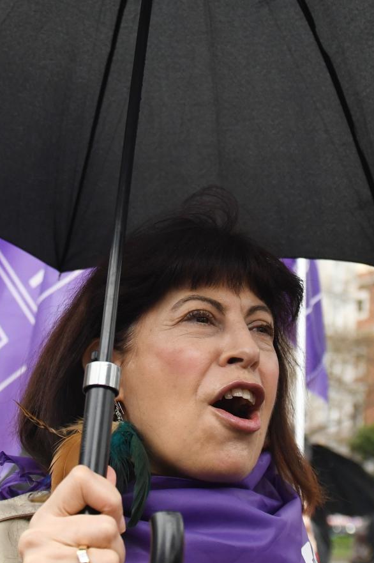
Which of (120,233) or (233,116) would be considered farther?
(233,116)

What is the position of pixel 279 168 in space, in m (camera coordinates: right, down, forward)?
(0.26, -0.32, 2.88)

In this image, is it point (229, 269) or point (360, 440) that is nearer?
point (229, 269)

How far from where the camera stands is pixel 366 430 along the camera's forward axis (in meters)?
34.6

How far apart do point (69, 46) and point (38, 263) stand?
219 centimetres

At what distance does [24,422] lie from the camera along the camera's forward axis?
96.6 inches

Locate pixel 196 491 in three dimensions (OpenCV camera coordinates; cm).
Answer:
(2, 45, 224)

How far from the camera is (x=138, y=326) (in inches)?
95.6

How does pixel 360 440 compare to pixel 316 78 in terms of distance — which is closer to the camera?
pixel 316 78

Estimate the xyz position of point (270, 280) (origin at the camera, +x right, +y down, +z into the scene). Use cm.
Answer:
(21, 0, 263)

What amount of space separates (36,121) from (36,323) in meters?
1.94

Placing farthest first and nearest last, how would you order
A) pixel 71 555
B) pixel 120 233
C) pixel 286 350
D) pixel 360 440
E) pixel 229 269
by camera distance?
1. pixel 360 440
2. pixel 286 350
3. pixel 229 269
4. pixel 120 233
5. pixel 71 555

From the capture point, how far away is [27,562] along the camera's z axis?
5.04 feet

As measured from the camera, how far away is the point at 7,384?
4594mm

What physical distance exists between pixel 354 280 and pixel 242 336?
85.0ft

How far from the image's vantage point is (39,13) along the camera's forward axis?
8.64 ft

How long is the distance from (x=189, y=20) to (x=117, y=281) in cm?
106

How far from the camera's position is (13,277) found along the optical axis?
4747 mm

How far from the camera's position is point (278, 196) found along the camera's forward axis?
114 inches

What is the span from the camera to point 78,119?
2.77 metres

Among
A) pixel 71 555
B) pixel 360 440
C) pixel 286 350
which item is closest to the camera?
pixel 71 555

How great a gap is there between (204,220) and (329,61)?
1.75 ft

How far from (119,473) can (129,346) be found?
364 mm
